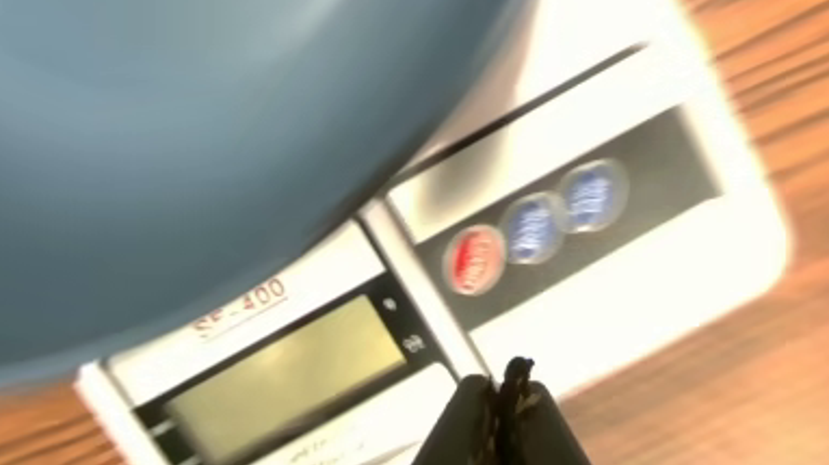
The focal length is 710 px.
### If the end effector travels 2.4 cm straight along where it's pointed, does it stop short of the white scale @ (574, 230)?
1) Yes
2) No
1)

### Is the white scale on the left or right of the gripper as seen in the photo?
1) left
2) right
2)

